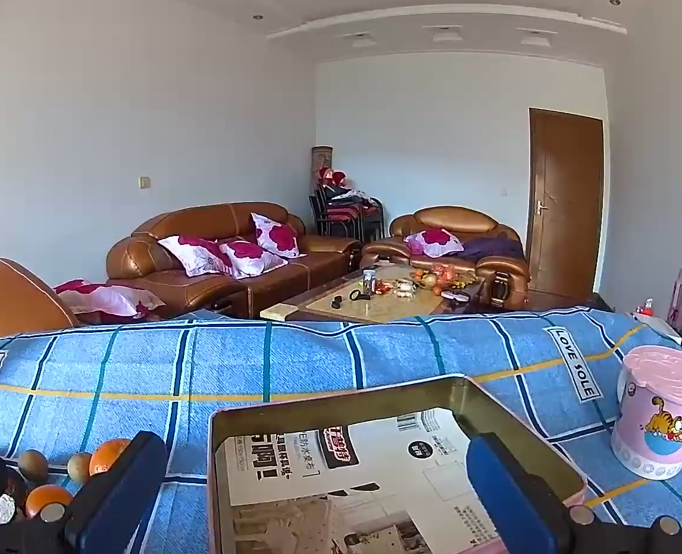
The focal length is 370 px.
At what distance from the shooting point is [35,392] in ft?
0.798

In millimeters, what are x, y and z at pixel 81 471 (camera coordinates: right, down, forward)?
(-178, 128, 177)

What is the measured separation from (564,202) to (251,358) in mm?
4264

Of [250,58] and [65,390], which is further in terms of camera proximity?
[250,58]

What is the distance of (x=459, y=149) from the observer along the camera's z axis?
387.0cm

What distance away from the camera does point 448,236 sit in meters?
3.399

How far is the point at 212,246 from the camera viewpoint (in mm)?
2302

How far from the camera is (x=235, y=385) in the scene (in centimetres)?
28.7

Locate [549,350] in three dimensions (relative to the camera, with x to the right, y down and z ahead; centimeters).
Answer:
(21.7, 6.8, 32.9)

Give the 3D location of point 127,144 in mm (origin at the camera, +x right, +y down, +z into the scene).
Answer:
(-1497, -1014, 2191)

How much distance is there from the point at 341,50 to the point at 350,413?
4.684 m

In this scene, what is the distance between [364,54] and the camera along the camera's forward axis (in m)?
4.004

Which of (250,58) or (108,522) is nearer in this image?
(108,522)

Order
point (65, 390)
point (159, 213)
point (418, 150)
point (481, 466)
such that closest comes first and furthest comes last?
point (481, 466)
point (65, 390)
point (159, 213)
point (418, 150)

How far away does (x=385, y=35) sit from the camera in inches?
134.31

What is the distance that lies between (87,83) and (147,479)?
2.761 meters

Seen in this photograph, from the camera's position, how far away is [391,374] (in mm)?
308

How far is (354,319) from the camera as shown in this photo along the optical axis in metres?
1.458

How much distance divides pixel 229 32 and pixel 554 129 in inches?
139.51

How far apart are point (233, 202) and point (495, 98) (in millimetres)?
3107

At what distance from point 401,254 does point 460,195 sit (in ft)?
4.140

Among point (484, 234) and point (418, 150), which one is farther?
point (418, 150)

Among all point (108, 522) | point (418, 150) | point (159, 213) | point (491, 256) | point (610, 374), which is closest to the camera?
point (108, 522)
